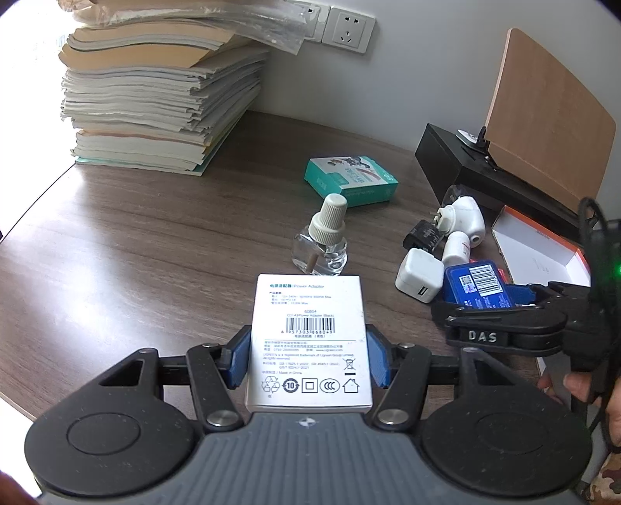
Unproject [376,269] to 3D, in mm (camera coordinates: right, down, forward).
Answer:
(66, 3, 282)

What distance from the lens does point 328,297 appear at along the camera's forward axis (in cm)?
15.2

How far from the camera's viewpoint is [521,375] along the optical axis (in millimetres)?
226

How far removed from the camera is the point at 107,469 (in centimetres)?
3.6

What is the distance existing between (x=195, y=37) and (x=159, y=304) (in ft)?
0.828

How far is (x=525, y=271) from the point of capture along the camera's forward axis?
352 millimetres

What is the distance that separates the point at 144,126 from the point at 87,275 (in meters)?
0.182

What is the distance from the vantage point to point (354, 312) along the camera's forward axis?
147mm

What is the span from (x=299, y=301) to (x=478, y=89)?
594mm

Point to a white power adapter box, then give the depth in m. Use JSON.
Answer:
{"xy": [308, 330], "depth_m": 0.140}

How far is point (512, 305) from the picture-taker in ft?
0.704

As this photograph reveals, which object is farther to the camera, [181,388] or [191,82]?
[191,82]

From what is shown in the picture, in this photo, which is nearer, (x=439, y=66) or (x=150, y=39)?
(x=150, y=39)

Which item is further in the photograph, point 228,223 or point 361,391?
point 228,223

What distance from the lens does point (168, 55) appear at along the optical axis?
210 millimetres

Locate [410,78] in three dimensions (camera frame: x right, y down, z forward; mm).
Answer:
(196, -363, 455)

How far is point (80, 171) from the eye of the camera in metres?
0.287

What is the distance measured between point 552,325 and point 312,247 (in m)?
0.193

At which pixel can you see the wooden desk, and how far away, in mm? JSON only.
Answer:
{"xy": [155, 253], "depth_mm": 233}
